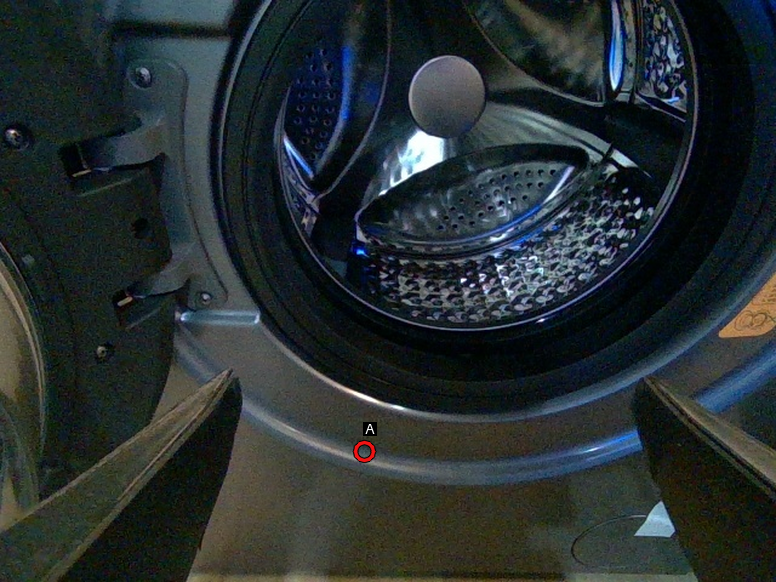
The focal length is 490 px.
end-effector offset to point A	3.0cm to the left / 26.4cm down / 22.3cm forward.
